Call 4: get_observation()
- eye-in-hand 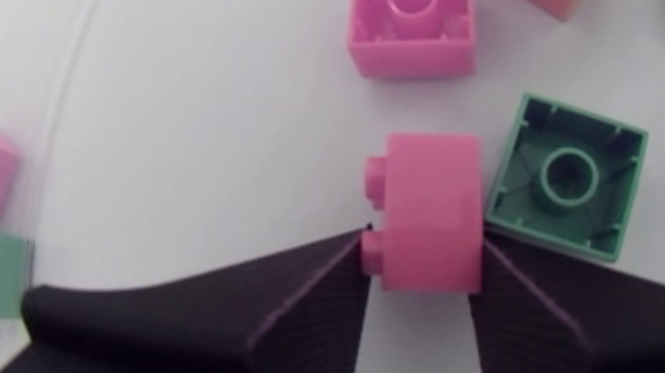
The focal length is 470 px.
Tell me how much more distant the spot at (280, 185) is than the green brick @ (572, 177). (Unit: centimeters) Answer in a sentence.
The spot at (280, 185) sits deeper in the scene than the green brick @ (572, 177), by 4 centimeters.

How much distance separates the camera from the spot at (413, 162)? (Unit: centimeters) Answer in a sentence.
The camera sees the spot at (413, 162) at a depth of 9 centimeters.

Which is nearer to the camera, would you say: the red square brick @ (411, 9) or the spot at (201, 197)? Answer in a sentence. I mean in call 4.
Of the spot at (201, 197) and the red square brick @ (411, 9), the one nearer the lens is the red square brick @ (411, 9).

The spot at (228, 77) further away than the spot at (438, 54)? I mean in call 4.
yes

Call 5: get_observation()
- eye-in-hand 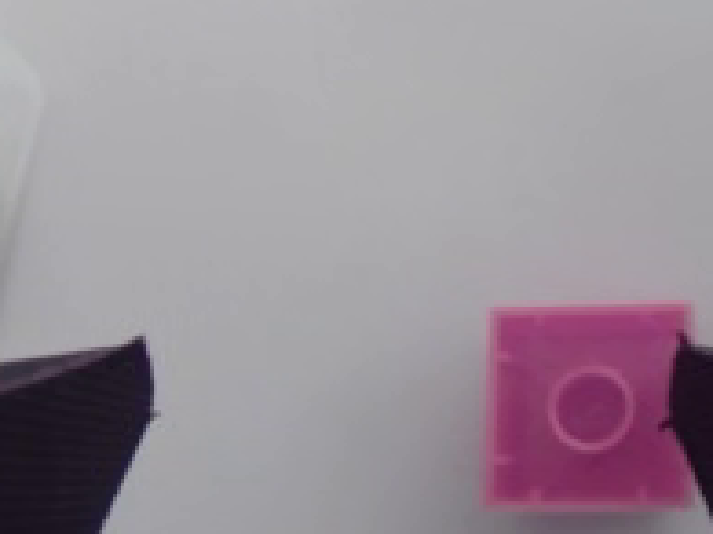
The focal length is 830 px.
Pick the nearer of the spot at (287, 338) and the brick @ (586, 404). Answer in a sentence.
Between the spot at (287, 338) and the brick @ (586, 404), the lens is nearest to the brick @ (586, 404).

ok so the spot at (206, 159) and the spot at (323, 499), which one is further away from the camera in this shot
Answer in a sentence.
In this photo, of the spot at (206, 159) and the spot at (323, 499), the more distant one is the spot at (206, 159).

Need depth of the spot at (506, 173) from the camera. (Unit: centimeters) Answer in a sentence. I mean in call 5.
Looking through the camera, the spot at (506, 173) is about 15 centimeters away.

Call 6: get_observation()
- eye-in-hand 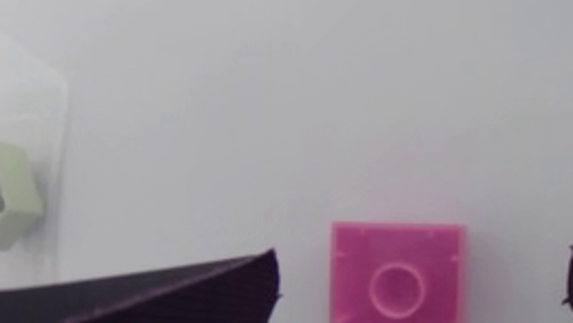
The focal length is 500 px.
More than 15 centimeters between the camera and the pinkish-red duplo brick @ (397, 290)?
no

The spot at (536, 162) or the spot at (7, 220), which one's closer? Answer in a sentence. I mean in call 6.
Comparing the spot at (7, 220) with the spot at (536, 162), the nearer to the camera is the spot at (536, 162).

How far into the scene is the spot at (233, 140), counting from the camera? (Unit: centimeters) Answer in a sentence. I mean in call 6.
From where the picture was taken, the spot at (233, 140) is about 16 centimeters away.

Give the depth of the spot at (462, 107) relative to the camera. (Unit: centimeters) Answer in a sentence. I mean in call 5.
In camera coordinates, the spot at (462, 107) has a depth of 16 centimeters.

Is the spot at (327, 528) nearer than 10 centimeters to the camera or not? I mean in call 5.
no

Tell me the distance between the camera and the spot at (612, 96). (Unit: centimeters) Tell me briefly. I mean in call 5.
The spot at (612, 96) sits 15 centimeters from the camera.

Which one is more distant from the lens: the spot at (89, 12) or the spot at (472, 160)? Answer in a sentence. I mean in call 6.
Of the spot at (89, 12) and the spot at (472, 160), the more distant from the viewpoint is the spot at (89, 12).

